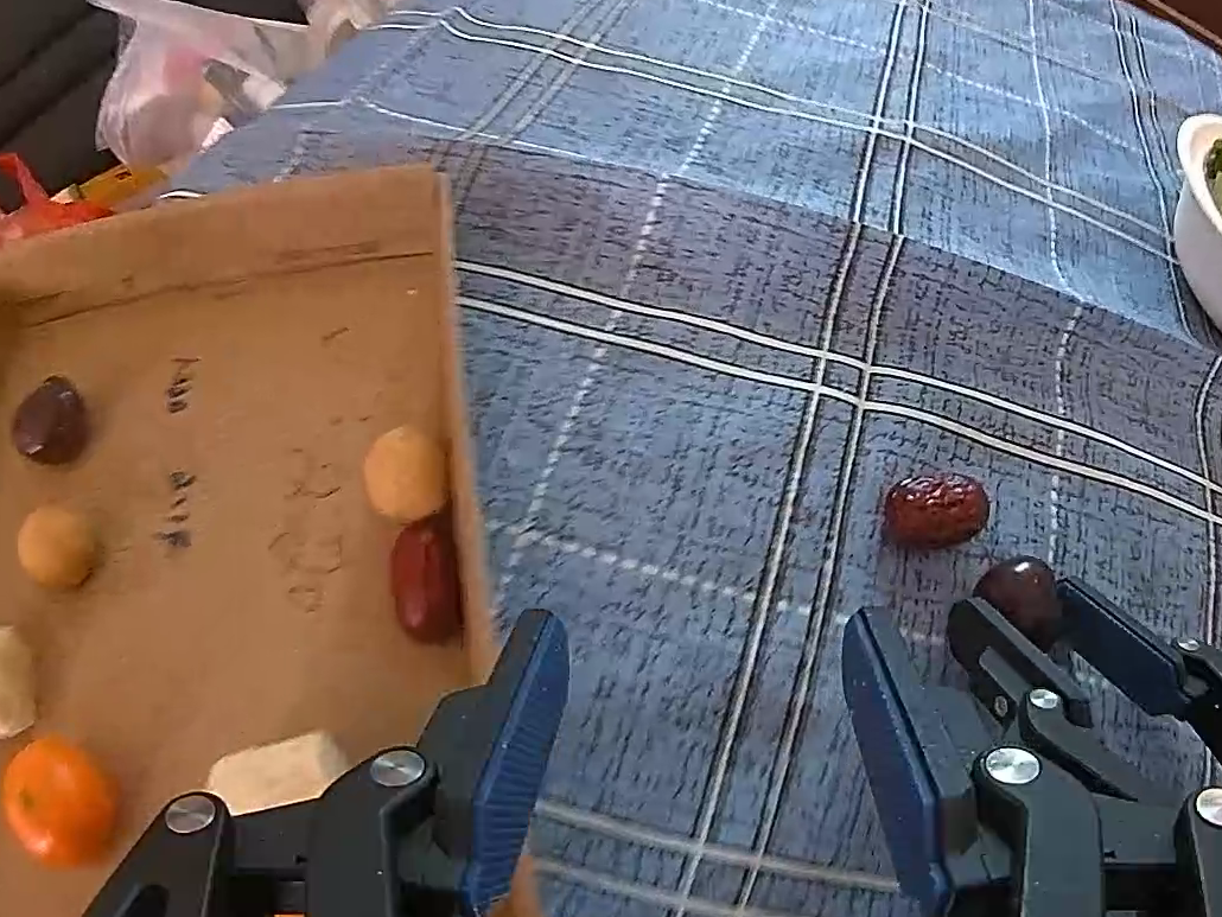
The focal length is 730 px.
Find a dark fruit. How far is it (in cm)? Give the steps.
Location: (927, 508)
Opposite edges: (936, 473), (936, 547)
Apparent span = 547 - 473 = 74 px
Actual span ≈ 2.1 cm
Depth = focal length × actual span / apparent span = 730 × 2.1 / 74 = 20.7 cm
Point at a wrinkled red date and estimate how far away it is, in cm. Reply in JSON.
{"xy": [426, 588], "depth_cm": 17.0}
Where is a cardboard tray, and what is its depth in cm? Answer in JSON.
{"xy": [241, 342], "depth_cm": 20.8}
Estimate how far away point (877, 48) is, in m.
0.339
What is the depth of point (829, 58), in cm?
32.7
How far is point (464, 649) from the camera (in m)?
0.177
